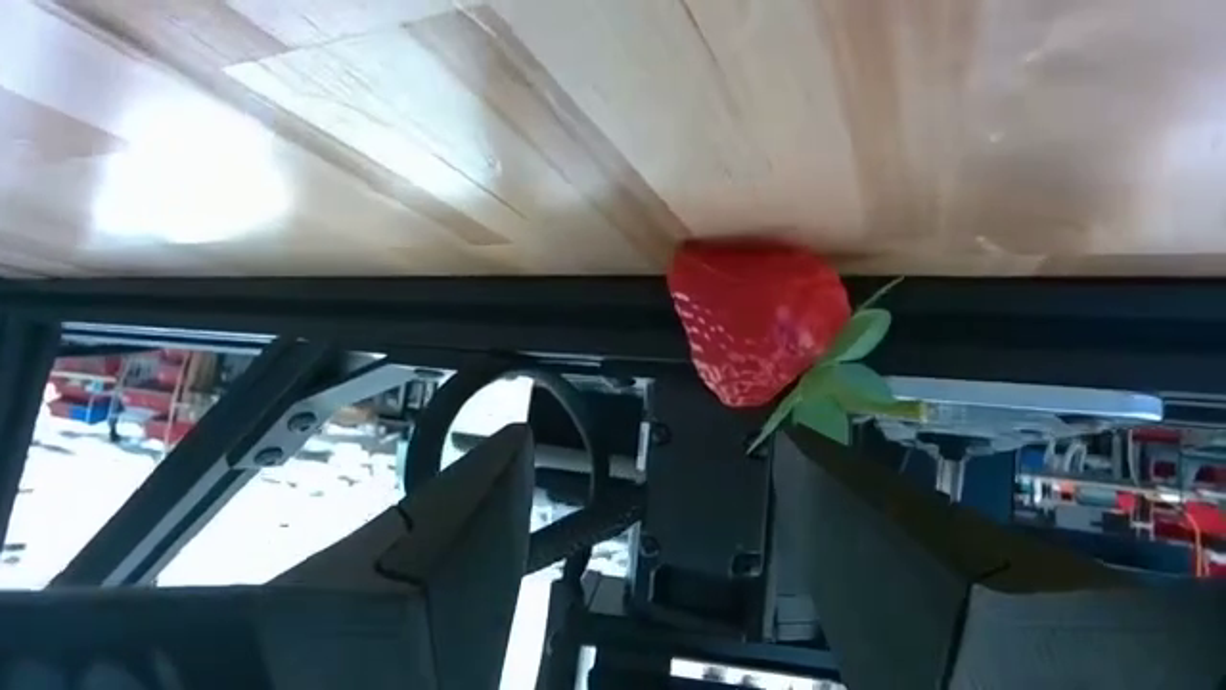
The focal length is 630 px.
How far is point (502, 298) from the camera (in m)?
0.18
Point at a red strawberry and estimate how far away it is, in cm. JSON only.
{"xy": [759, 296], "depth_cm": 11.6}
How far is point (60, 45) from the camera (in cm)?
8.1
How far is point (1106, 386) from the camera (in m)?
0.11
